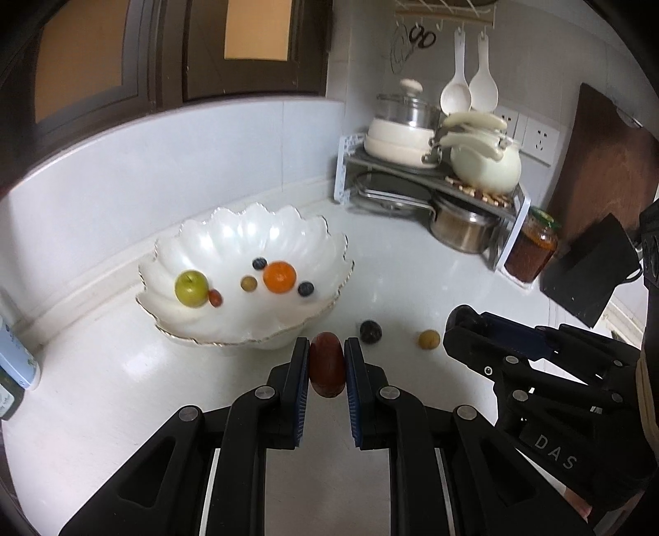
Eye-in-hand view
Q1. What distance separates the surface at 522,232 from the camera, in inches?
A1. Its depth is about 14.8 in.

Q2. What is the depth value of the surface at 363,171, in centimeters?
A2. The depth is 61.6 cm.

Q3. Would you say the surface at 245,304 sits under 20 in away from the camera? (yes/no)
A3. yes

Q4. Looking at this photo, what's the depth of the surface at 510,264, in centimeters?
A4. Roughly 42.5 cm from the viewpoint.

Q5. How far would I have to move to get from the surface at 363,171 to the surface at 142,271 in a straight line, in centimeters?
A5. 55.7 cm or so.

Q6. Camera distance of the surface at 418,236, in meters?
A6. Roughly 0.506 m from the viewpoint.

